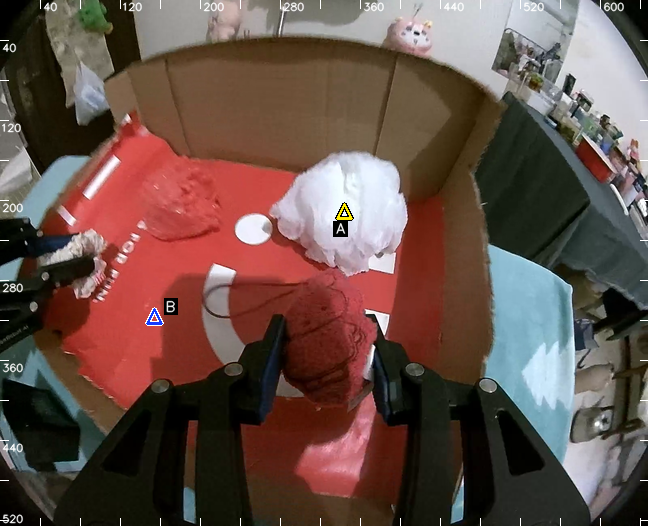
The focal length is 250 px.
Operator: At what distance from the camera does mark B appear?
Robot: 6.1 inches
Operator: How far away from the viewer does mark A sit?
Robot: 5.8 inches
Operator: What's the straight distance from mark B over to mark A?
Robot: 6.2 inches
